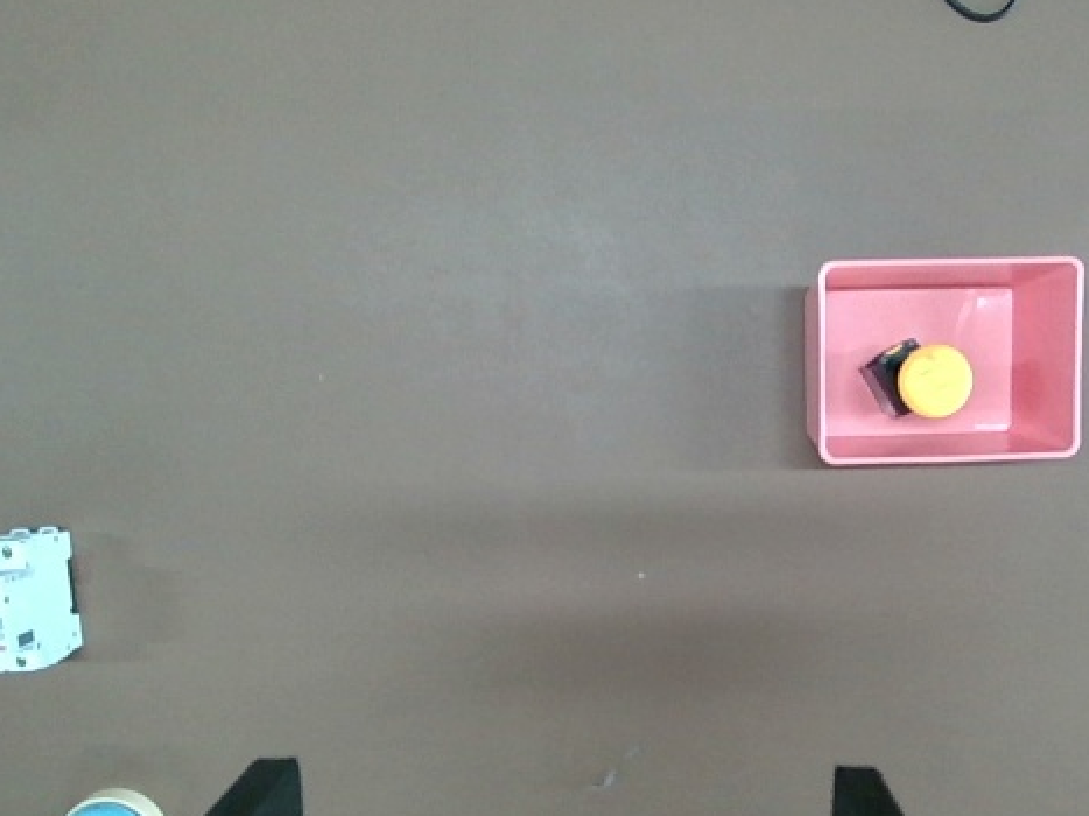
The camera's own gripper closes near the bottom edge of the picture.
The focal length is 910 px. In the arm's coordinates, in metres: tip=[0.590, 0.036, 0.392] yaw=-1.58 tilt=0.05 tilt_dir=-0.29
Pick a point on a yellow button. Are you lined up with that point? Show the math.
Yellow button: at (938, 374)
Going straight down, the gripper lands at: (603, 513)
Gap right in the image ≈ 0.179 m
Gap up in the image ≈ 0.082 m
Image right, in the arm's axes = (cos(yaw), sin(yaw)) = (cos(-1.58), sin(-1.58)) = (-0.009, -1.000)
Image up, in the arm's axes = (-sin(yaw), cos(yaw)) = (1.000, -0.009)
Move = gap right * image right + gap up * image up = 0.179 * (-0.009, -1.000) + 0.082 * (1.000, -0.009) = (0.080, -0.180) m
Goal = tip + move = (0.590, 0.036) + (0.080, -0.180) = (0.670, -0.144) m
Length of the move = sqrt(0.080^2 + (-0.180)^2) = 0.197 m
Lined up (within 0.02 m)? 0.197 >= 0.02, so no
